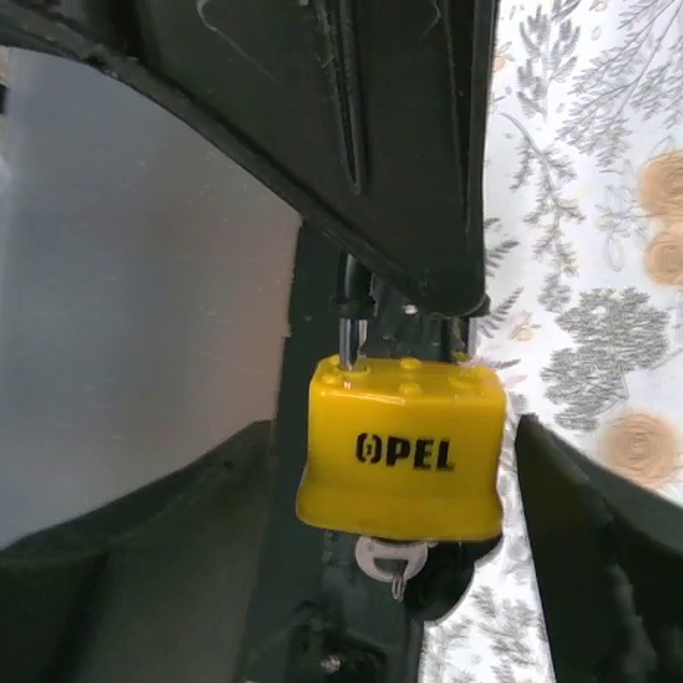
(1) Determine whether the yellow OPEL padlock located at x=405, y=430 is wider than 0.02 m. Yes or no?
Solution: Yes
